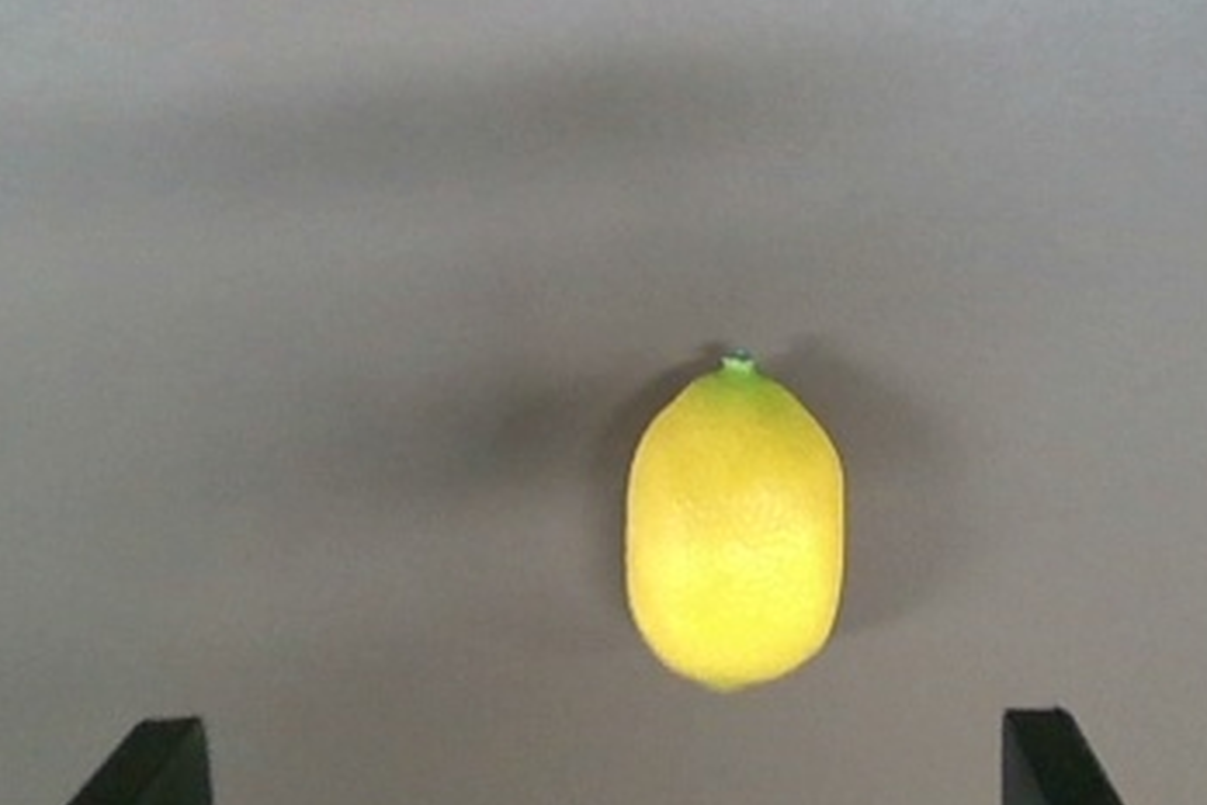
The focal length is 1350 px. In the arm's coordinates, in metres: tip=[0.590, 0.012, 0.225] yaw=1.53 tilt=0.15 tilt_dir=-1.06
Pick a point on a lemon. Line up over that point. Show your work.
Lemon: pixel (733, 477)
Going straight down, the gripper lands at: (751, 296)
Gap right in the picture ≈ -0.001 m
Gap up in the picture ≈ -0.037 m
Picture right, in the arm's axes = (cos(yaw), sin(yaw)) = (cos(1.53), sin(1.53)) = (0.041, 0.999)
Picture up, in the arm's axes = (-sin(yaw), cos(yaw)) = (-0.999, 0.041)
Move = gap right × picture right + gap up × picture up = -0.001 × (0.041, 0.999) + (-0.037) × (-0.999, 0.041) = (0.037, -0.003) m
Target = tip + move = (0.590, 0.012) + (0.037, -0.003) = (0.627, 0.009) m
Distance to move = √(0.037² + (-0.003)²) = 0.037 m
Lined up already (within 0.02 m)? 0.037 ≥ 0.02, so no
